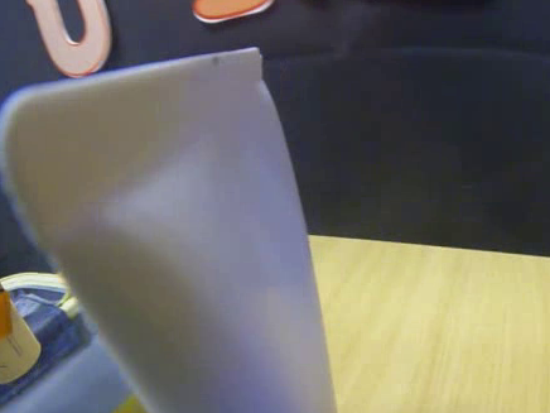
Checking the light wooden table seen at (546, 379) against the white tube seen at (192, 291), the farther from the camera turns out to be the light wooden table.
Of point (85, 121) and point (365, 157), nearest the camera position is point (85, 121).
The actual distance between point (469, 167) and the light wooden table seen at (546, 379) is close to 10.9 inches.
